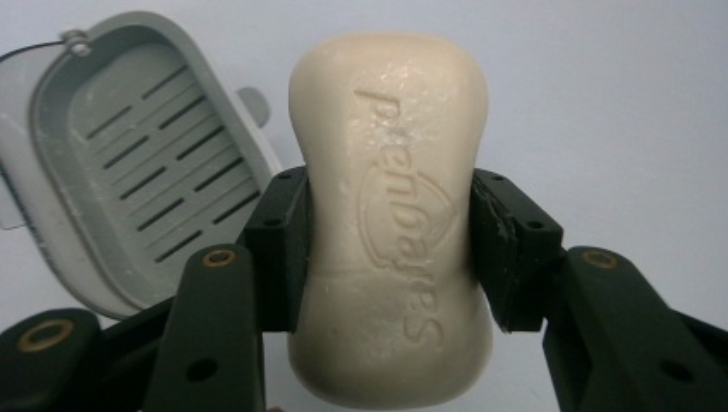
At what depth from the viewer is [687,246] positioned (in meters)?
0.218

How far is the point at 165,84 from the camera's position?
0.517 feet

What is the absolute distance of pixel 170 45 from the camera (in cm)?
15.5

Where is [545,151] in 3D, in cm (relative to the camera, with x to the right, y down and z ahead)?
(10.6, -3.2, 21.7)

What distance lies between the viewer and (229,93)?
0.147 m

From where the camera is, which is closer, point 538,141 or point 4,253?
point 4,253

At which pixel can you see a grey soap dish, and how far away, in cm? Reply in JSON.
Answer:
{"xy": [138, 181], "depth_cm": 16.1}

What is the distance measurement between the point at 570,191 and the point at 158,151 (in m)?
0.216

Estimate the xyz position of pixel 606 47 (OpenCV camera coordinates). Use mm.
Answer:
(153, -101, 233)

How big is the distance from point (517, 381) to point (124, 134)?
0.732 ft

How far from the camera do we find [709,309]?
0.212 meters

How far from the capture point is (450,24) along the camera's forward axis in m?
0.225

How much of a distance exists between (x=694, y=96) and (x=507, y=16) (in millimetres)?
130

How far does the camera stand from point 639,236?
21.5 centimetres

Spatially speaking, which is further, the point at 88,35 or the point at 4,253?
the point at 4,253

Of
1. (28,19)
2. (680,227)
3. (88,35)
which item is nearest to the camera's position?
(88,35)

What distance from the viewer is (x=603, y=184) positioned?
0.218m

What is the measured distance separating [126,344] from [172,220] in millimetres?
104
